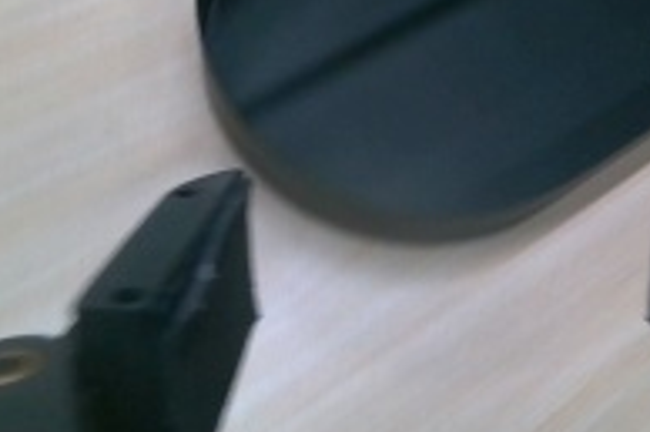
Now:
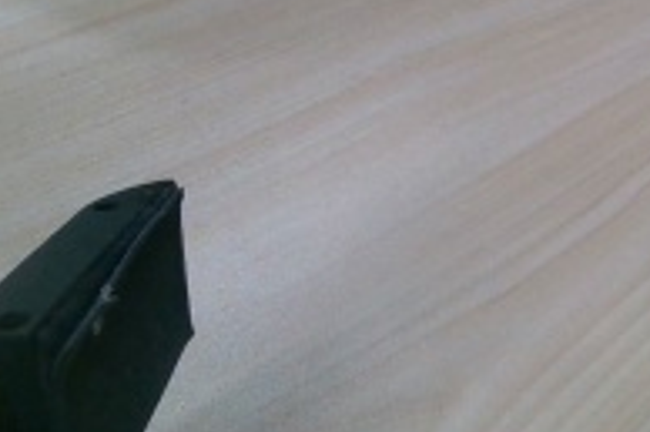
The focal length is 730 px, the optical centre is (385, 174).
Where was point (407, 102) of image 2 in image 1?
[622, 399]
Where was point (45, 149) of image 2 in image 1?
out of view
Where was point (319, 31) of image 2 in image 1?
[547, 331]
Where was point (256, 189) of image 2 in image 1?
out of view
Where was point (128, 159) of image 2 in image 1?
out of view
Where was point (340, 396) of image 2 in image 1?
out of view
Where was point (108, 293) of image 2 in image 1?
on the gripper
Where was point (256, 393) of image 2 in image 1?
out of view
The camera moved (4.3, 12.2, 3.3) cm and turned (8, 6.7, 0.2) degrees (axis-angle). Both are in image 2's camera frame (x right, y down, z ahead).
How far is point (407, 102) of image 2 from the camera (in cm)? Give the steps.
In image 1: (622, 399)
Lens distortion: small
Corrected for the turn = (622, 399) rotated by (-8, -6.7, -0.2) degrees = (542, 507)
Parallax in y = 507 - 102 = 405 px
Pixels from centre = 507 - 174 = 333 px
Depth = (focal length · move down - pixels from centre · move ahead) / parallax = (730 · 12.2 - 333 · 3.3) / 405 = (8906 - 1098.9) / 405 = 7807.1 / 405 = 19.3 cm
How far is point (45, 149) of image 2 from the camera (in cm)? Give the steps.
In image 1: out of view, so can't triangulate
Depth by eye ≈ 16.0 cm
